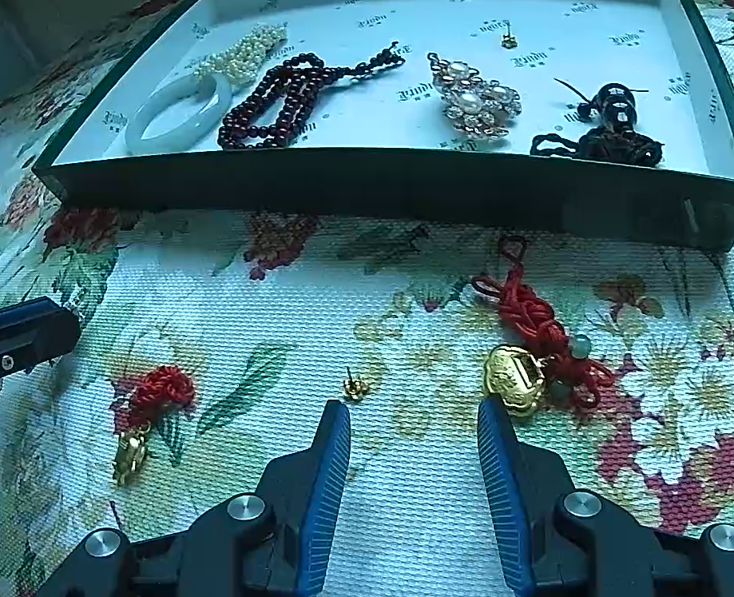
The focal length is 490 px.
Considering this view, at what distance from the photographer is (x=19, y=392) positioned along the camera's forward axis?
0.186 meters

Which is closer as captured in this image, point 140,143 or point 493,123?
point 493,123

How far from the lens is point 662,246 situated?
14.5 centimetres

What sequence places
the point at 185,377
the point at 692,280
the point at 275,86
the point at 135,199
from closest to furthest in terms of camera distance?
the point at 692,280, the point at 185,377, the point at 135,199, the point at 275,86

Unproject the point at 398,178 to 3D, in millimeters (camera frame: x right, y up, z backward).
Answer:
(10, 39, -156)

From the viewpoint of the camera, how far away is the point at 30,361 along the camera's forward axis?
150mm

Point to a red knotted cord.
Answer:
(532,316)

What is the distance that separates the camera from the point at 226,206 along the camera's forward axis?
0.203 meters

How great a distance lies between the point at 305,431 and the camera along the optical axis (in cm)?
14.5

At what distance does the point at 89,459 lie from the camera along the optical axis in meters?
0.158

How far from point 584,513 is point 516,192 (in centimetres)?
10.3

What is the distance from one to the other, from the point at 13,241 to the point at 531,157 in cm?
30.3

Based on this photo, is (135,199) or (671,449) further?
(135,199)

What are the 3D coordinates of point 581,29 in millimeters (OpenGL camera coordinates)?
(113, 148, -219)

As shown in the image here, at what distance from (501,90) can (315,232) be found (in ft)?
0.319

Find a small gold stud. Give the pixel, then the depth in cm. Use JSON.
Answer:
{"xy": [355, 389], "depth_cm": 14.8}

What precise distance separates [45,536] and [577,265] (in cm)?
22.2

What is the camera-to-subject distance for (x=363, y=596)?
0.376 ft

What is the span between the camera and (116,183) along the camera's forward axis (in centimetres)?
20.6
